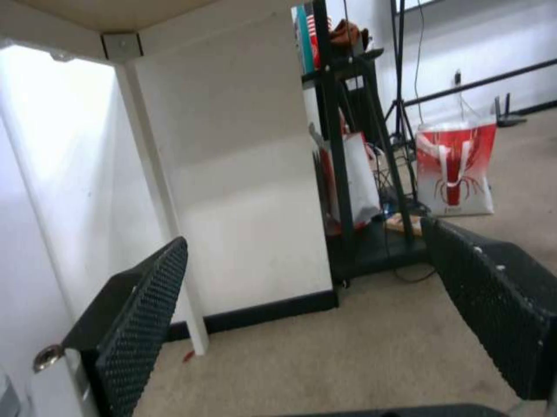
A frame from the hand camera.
The real-world distance between the spot at pixel (441, 147) and the spot at pixel (474, 58) is approximately 202.5 cm.
The z-distance from the camera to the spot at pixel (70, 225) is 95.1 cm.
The spot at pixel (524, 90) is at a depth of 269.6 cm.
